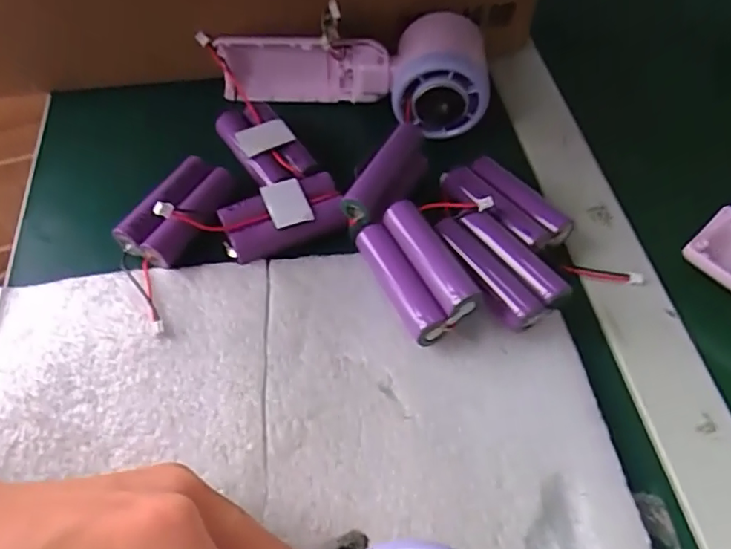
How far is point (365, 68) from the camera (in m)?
0.324
